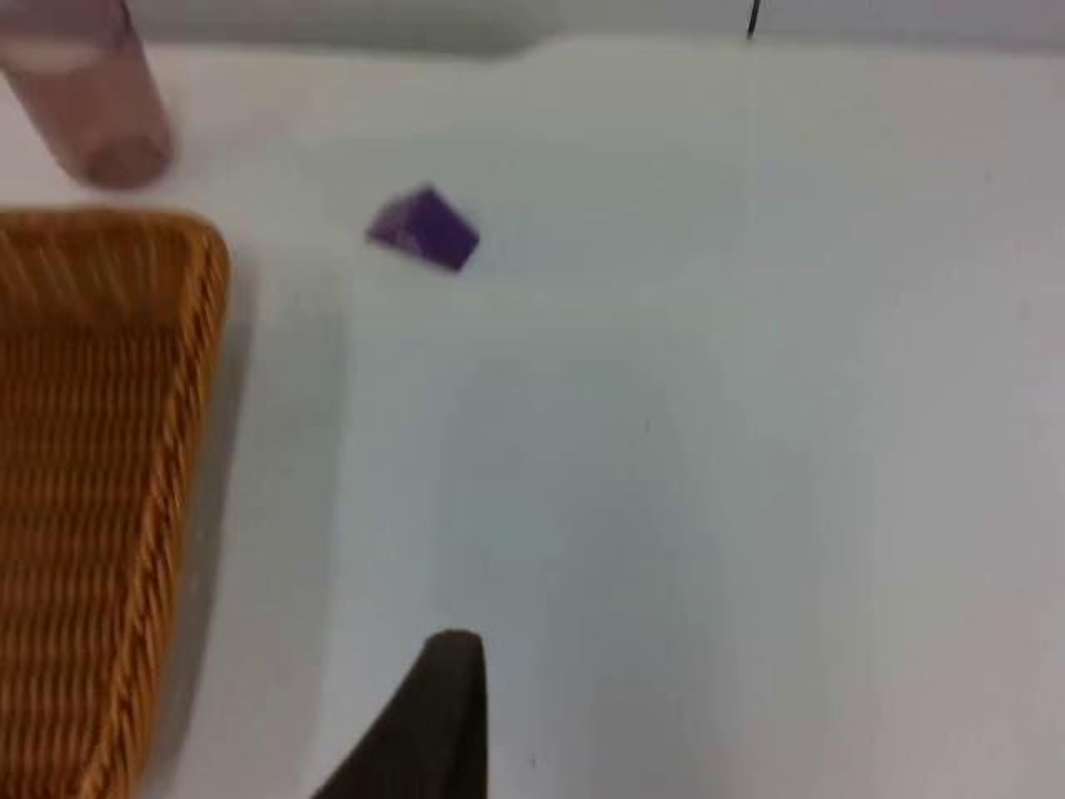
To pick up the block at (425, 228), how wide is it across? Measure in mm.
36mm wide.
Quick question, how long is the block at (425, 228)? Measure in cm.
Looks like 5.7cm.
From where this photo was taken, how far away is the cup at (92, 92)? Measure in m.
I'd say 0.508m.
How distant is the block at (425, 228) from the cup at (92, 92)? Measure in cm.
17.5cm or so.
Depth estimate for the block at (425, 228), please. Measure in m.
Depth: 0.534m.
